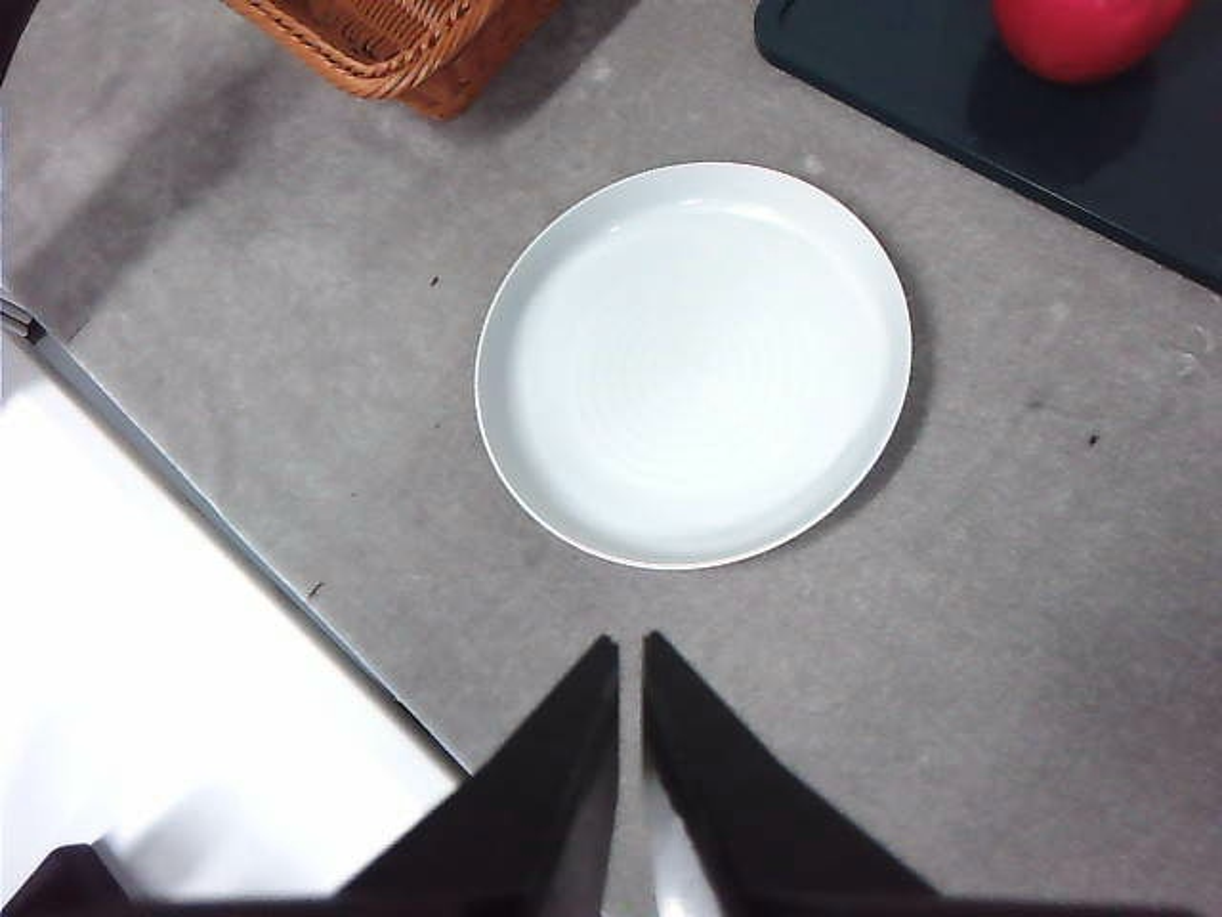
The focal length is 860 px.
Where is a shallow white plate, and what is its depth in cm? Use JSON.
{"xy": [694, 354], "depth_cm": 37.7}
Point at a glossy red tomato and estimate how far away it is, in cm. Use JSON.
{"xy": [1066, 39], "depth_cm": 33.6}
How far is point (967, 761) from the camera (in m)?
0.307
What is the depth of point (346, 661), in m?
0.378
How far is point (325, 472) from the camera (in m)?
0.408
